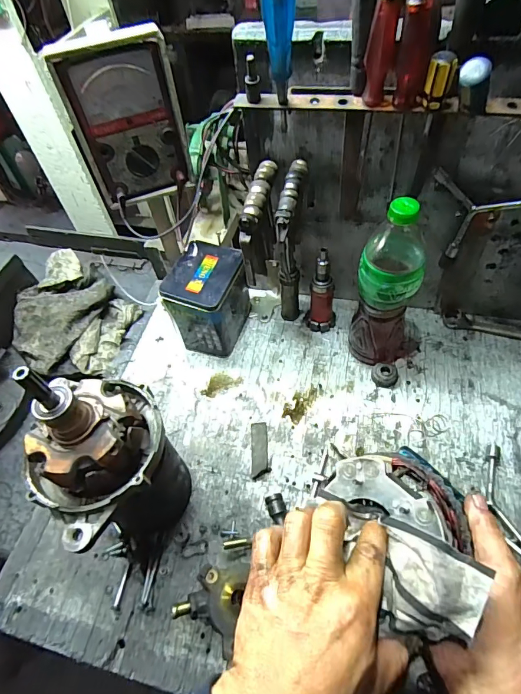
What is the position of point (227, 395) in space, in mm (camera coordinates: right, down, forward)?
(-51, 76, 631)

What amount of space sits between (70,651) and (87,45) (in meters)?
0.66

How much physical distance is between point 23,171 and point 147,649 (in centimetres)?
258.9

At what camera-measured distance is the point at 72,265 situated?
30.73 inches

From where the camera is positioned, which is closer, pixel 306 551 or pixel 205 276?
pixel 306 551

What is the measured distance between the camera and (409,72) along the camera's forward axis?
0.38 meters

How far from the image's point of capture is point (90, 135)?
47.0 centimetres

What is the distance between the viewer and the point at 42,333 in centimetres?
68.6

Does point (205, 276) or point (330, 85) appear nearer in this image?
point (330, 85)

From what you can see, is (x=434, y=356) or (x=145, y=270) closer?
(x=434, y=356)

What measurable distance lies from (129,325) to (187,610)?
1.563 feet

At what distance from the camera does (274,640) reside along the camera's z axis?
0.25 m

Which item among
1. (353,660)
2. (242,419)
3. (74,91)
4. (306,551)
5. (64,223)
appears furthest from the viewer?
(64,223)

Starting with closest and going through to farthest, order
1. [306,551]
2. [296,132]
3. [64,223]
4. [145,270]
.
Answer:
[306,551] → [296,132] → [145,270] → [64,223]

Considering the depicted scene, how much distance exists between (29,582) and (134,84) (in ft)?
2.00

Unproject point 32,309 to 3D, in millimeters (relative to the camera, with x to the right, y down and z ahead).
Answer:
(-396, -65, 699)

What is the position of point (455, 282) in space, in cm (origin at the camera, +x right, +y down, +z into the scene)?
(29.8, -9.8, 61.4)

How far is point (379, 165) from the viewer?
499 millimetres

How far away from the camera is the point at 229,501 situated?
538mm

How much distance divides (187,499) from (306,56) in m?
0.55

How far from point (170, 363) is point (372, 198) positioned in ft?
1.32

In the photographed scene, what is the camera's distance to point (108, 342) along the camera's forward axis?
0.71 metres

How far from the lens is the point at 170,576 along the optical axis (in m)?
0.49
